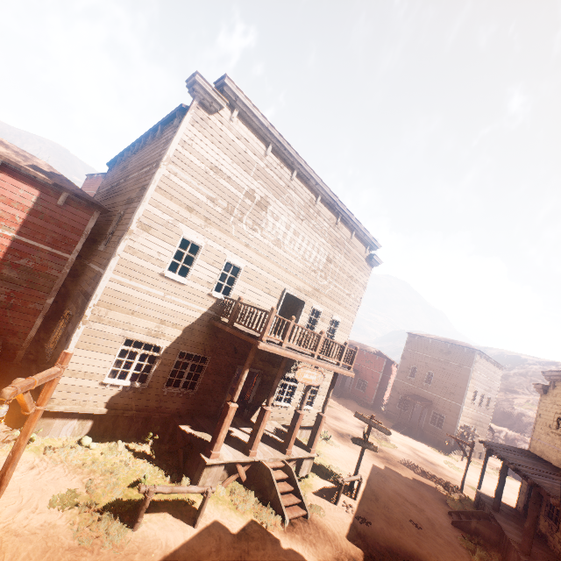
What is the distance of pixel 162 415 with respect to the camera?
10219 mm

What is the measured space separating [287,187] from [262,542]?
12513mm

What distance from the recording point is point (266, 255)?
41.2 ft

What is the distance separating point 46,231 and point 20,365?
4.66 m

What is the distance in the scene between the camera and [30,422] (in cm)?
544

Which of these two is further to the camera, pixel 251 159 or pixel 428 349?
pixel 428 349

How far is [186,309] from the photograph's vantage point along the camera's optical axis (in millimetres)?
10391

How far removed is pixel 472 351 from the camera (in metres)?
30.6

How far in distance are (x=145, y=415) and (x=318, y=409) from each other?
10.4 meters

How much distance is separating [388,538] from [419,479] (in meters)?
9.57

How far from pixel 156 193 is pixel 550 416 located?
22.3 metres

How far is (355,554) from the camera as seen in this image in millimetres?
8516

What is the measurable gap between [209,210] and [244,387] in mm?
10267

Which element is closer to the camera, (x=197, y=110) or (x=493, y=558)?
(x=197, y=110)

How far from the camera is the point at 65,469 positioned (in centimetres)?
730

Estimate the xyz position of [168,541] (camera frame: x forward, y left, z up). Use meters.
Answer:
(6.46, 2.57, -6.00)

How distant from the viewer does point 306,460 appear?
11.9m

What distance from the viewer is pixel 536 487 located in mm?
10438

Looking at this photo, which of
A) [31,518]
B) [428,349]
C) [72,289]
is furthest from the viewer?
[428,349]

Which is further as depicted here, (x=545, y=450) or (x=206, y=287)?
(x=545, y=450)

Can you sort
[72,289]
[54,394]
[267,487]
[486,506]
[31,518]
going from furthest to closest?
1. [486,506]
2. [72,289]
3. [267,487]
4. [54,394]
5. [31,518]

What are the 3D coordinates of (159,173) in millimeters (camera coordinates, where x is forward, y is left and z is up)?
(9094, 3936, 3453)

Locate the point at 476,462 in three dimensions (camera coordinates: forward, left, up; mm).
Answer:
(29297, -20462, -18997)
